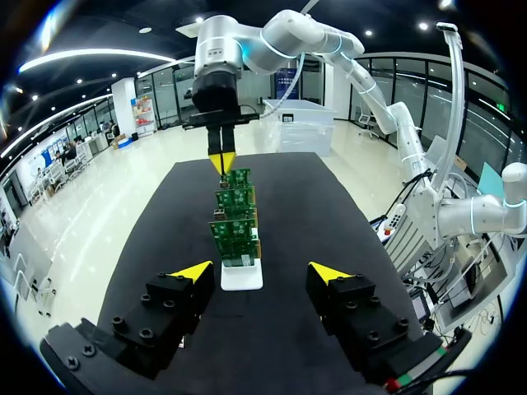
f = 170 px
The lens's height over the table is 31.3 centimeters.
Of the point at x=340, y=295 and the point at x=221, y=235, the point at x=340, y=295 is higher.
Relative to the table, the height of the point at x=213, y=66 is 35.9 centimeters.
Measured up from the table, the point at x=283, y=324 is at 0.0 centimeters.
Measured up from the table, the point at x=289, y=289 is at 0.0 centimeters.
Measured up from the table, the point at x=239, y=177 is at 13.5 centimeters.
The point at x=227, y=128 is 24.4 centimeters above the table.
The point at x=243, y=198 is 13.0 centimeters above the table.
